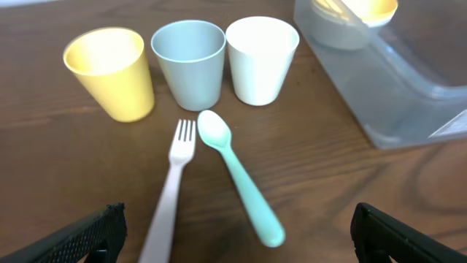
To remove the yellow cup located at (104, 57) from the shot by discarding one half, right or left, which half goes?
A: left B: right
A: left
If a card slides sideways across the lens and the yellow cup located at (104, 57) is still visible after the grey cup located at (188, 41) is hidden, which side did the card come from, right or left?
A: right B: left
A: right
